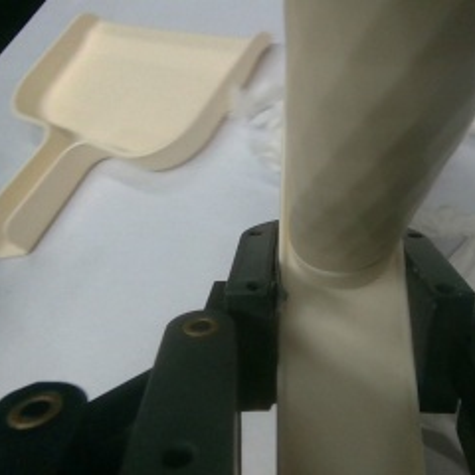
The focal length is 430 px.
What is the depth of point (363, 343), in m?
0.08
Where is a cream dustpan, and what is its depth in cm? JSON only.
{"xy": [123, 92], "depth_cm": 28.0}
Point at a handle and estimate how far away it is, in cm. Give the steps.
Position in the image: (6, 228)
Endpoints: (14, 180), (55, 215)
Apparent span = sqrt((55 - 14)^2 + (215 - 180)^2) = 54 px
Physical span ≈ 3.1 cm
Distance = focal length * physical span / apparent span = 430 * 3.1 / 54 = 24.7 cm
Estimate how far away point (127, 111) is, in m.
0.27
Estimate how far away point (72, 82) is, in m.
0.31
